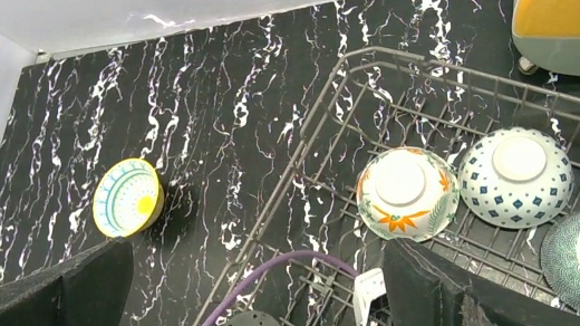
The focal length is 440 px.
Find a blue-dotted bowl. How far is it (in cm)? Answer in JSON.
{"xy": [515, 176], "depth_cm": 44.4}
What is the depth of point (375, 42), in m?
0.63
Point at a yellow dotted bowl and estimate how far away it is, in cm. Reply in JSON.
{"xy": [128, 199], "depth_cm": 69.9}
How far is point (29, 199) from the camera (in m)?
0.82
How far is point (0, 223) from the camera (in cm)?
82.9
